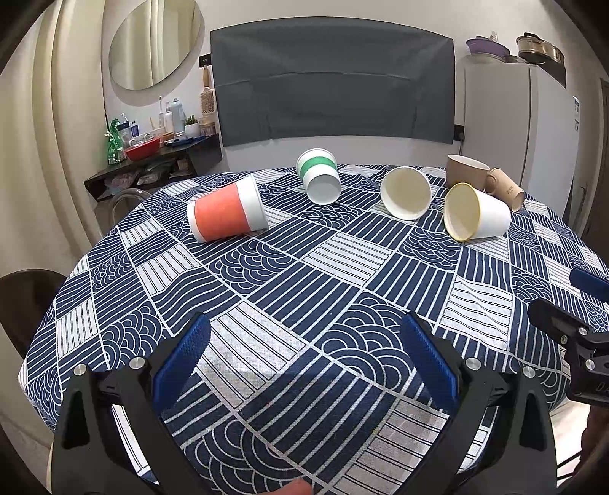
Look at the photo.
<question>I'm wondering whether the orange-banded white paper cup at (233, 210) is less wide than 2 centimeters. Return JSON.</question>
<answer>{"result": false}</answer>
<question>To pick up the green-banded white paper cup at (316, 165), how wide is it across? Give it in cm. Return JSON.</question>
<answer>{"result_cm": 5.4}</answer>
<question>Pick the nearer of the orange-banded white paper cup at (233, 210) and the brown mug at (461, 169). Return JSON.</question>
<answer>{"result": "orange-banded white paper cup"}</answer>
